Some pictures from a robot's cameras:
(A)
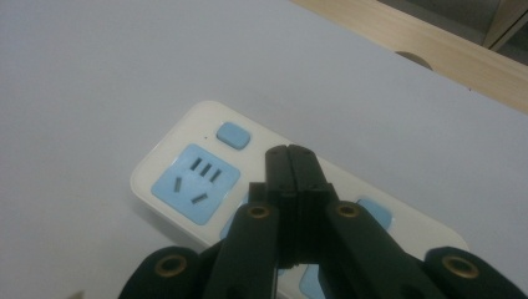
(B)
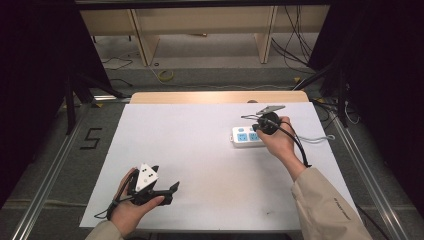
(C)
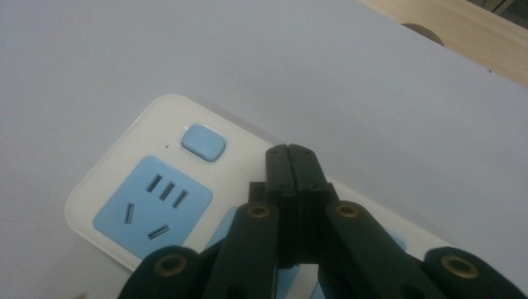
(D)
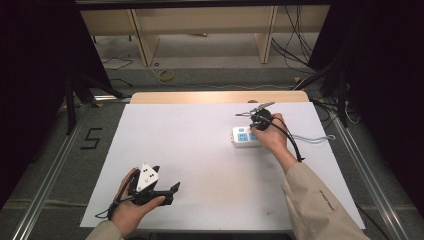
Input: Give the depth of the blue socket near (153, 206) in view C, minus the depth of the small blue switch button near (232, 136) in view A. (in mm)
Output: -45
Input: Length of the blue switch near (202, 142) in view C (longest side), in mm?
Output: 19
